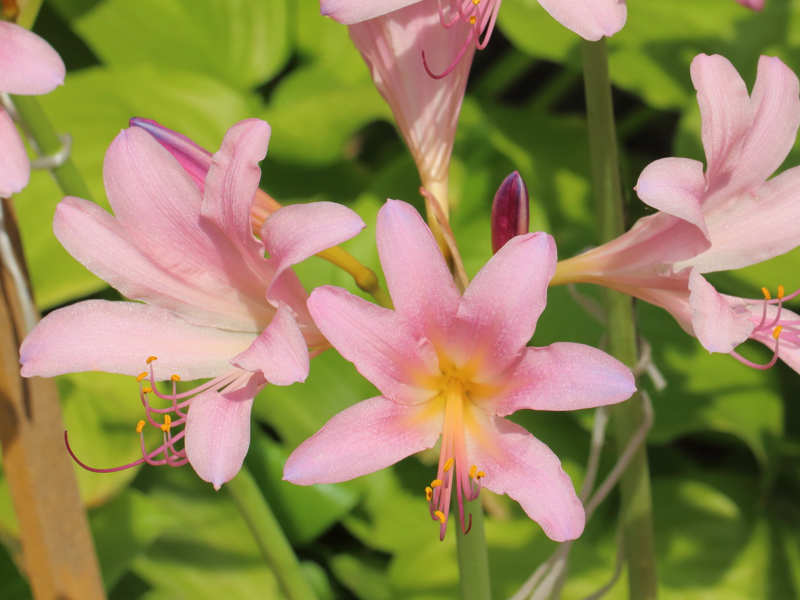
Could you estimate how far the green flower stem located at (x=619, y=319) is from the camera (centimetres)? 34 cm.
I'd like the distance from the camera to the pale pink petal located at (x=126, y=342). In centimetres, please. 28 cm.
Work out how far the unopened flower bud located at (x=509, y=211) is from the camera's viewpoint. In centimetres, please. 28 cm.
